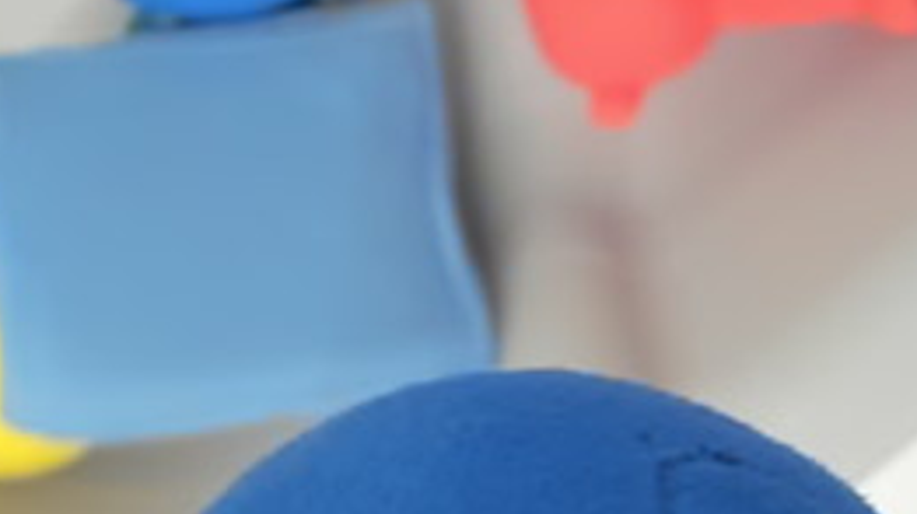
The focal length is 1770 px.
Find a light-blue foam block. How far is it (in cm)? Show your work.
Position in the image: (222, 239)
Edge pixels: (192, 31), (253, 418)
Size in the image = √((253 − 192)² + (418 − 31)²) = 392 px
Actual size ≈ 7.6 cm
Distance from the camera = focal length × actual size / size in the image = 1770 × 7.6 / 392 = 34.3 cm
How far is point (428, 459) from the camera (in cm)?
10.4
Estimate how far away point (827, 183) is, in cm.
36.4
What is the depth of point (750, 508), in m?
0.105
